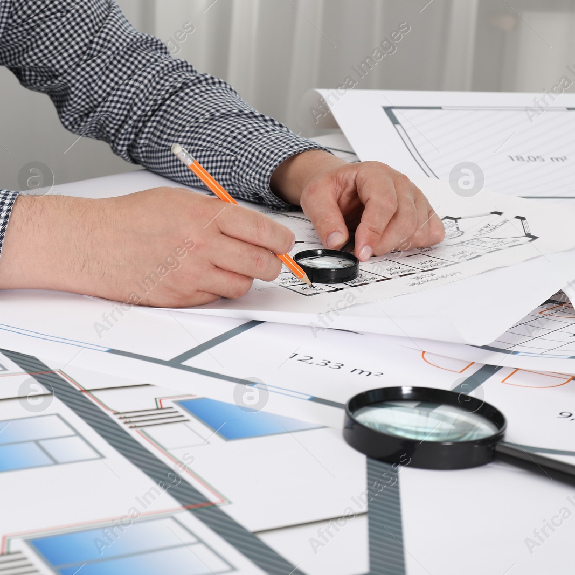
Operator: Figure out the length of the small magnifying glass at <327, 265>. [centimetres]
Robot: 4 cm.
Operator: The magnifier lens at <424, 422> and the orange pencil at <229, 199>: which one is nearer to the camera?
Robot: The magnifier lens.
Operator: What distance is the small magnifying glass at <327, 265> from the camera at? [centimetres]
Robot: 79 cm.
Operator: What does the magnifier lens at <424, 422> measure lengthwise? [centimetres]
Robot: 7 cm.
